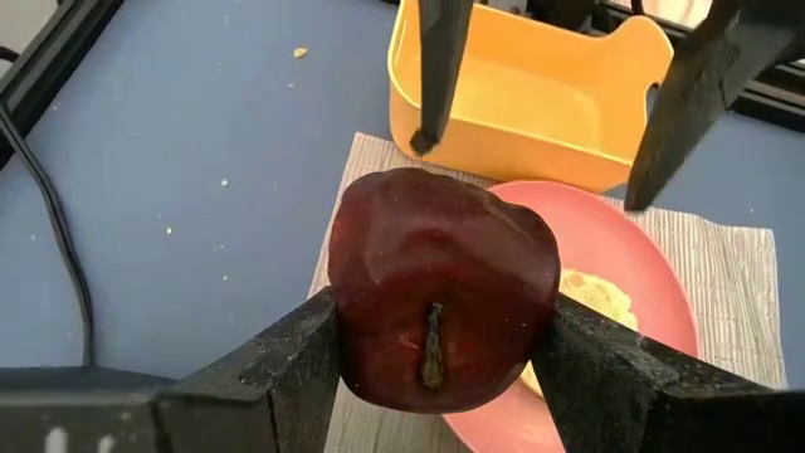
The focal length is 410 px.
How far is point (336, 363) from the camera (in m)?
0.09
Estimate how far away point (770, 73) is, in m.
0.40
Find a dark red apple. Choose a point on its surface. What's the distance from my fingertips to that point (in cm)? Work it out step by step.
Where the fingertips would meet: pixel (443, 301), depth ≈ 11.0 cm
Dark red apple: pixel (439, 296), depth ≈ 8.7 cm
Forward = object depth - fingertip depth = 8.7 - 11.0 = -2.3 cm
Right of the fingertips ≈ -0.3 cm
Down from the fingertips ≈ -0.5 cm
Straight-line distance = √(forward² + right² + down²) = √((-2.3)² + (-0.3)² + (-0.5)²) = 2.4 cm
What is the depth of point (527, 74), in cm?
36.4
